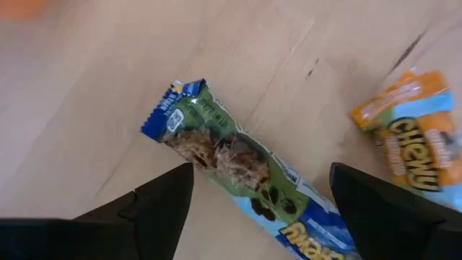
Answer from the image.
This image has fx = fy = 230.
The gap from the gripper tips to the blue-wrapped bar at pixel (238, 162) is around 1.3 centimeters.
